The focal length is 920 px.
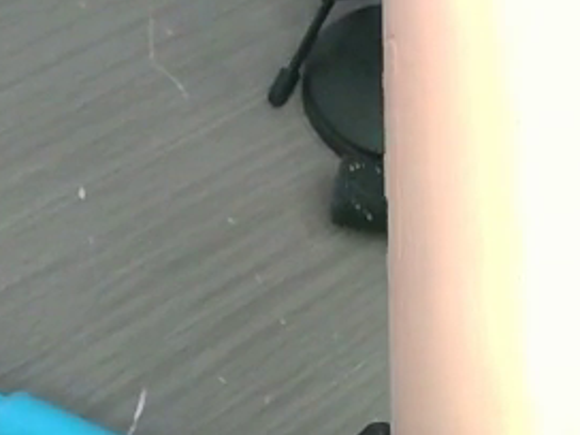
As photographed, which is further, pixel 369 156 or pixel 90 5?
pixel 90 5

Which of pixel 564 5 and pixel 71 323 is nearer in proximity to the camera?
pixel 564 5

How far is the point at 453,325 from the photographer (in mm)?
112

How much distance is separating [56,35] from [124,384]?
20.7 centimetres

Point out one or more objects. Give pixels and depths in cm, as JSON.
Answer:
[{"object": "peach-beige microphone", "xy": [504, 250], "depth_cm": 11.1}]

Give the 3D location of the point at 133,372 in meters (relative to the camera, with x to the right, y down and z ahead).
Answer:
(-0.074, 0.077, 0.476)

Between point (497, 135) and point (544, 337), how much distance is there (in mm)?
26

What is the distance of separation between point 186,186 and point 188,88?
0.061m

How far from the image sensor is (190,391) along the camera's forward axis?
47.1cm

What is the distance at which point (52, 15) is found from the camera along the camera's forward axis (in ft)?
1.876

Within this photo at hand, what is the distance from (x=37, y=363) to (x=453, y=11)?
1.308 feet

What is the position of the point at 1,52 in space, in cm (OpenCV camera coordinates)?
(-14.8, -8.6, 56.1)

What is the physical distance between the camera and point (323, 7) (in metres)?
0.528

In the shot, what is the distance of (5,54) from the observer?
56.0 centimetres

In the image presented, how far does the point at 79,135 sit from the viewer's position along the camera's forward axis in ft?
1.762

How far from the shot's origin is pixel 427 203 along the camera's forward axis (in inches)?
4.58

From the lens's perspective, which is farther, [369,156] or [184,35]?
[184,35]

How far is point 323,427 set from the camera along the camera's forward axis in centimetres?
46.2
